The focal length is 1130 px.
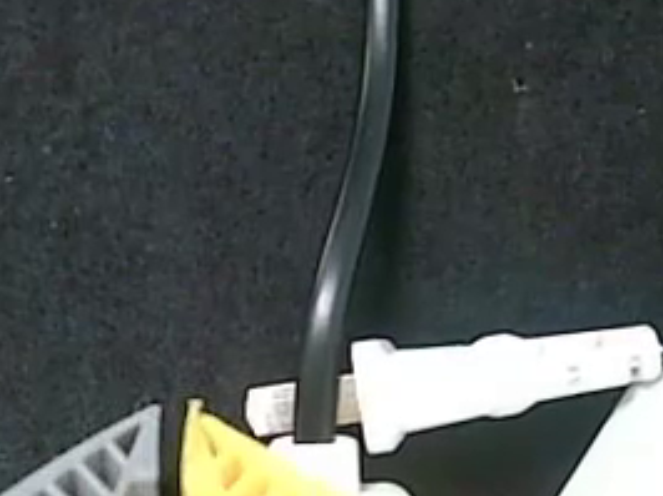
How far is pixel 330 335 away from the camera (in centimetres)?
14.7

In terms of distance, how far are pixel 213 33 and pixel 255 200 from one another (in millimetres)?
25

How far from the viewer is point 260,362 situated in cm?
16.0

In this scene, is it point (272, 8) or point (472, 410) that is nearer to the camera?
point (472, 410)

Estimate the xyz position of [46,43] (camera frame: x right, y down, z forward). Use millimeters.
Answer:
(-41, -30, 162)

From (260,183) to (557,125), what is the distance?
0.141ft

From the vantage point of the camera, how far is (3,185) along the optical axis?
16.0cm

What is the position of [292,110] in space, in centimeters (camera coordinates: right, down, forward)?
(-0.6, -2.0, 16.4)

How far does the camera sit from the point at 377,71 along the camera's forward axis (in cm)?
16.3

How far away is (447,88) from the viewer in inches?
6.50

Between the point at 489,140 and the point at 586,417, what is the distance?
0.041 meters

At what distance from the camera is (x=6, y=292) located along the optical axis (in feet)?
0.521

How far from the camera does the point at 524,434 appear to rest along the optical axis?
161 mm

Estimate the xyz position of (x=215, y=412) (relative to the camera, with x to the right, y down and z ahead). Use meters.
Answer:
(-0.016, 0.023, 0.159)

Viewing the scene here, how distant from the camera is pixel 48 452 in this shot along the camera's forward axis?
0.157 metres

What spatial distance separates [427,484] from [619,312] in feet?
0.119

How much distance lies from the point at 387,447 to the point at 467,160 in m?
0.044

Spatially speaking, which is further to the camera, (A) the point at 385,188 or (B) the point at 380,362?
(A) the point at 385,188

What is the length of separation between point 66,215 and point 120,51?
25 mm

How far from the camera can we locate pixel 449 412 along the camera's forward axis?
0.143m
